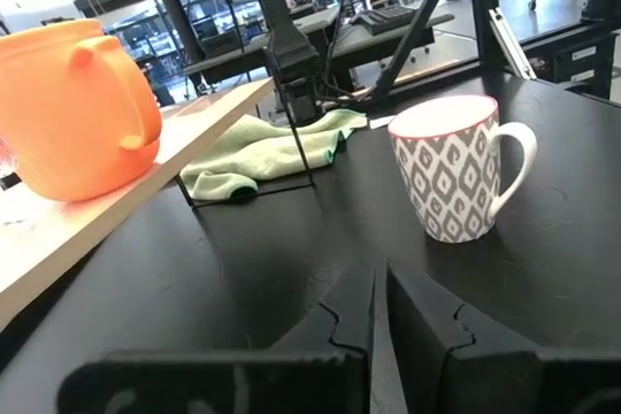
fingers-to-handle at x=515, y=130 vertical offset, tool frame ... 0.020 m up
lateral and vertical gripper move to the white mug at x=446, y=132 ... 0.060 m to the right, 0.018 m up
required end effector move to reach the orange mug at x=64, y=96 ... 0.159 m to the left, 0.046 m up, 0.107 m forward
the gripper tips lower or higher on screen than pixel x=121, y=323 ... higher
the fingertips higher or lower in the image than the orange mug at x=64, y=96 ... lower
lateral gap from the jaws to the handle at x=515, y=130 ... 0.108 m to the right
